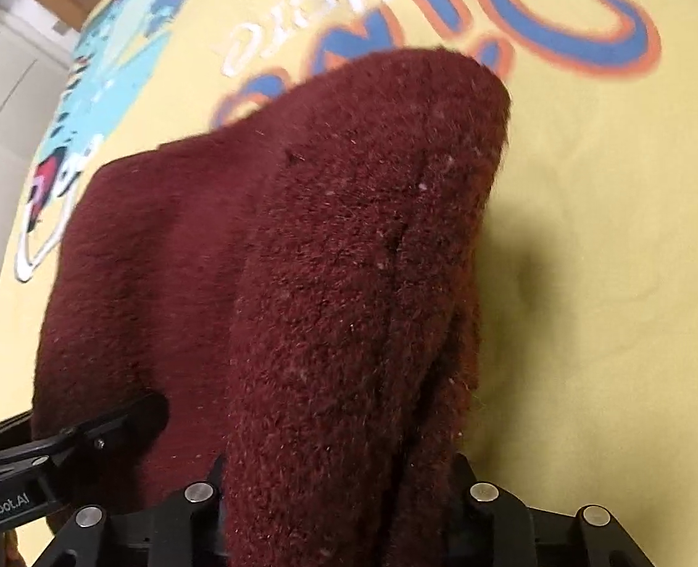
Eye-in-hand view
Depth check: which is nearer the camera, the spot at (37, 264) or the spot at (484, 532)? Answer in a sentence.
Of the spot at (37, 264) and the spot at (484, 532), the camera is closer to the spot at (484, 532).
How much depth separates the spot at (427, 235) from the spot at (596, 378), in centimetres? No need to be exact. Answer in a sentence.
From the viewpoint, the spot at (596, 378) is farther than the spot at (427, 235) by approximately 5 cm.
Would you say the spot at (498, 11) is behind the spot at (287, 335), depth-wise, from the camera's view?
Yes
What distance is the spot at (304, 198) from the camera at, in centimetres? No need to be exact. Answer in a sentence.
The spot at (304, 198) lies at roughly 8 cm from the camera.
How far is the spot at (484, 532) away from the spot at (498, 11), in centimetres? No need to be exact. Answer in a sentence.
The real-world distance between the spot at (484, 532) and the spot at (498, 11) is approximately 29 cm.
The spot at (304, 198) to the spot at (37, 264), how far, in centimetres? No need to be exact. Answer in a sentence.
Measured point to point, the spot at (304, 198) and the spot at (37, 264) are 56 cm apart.
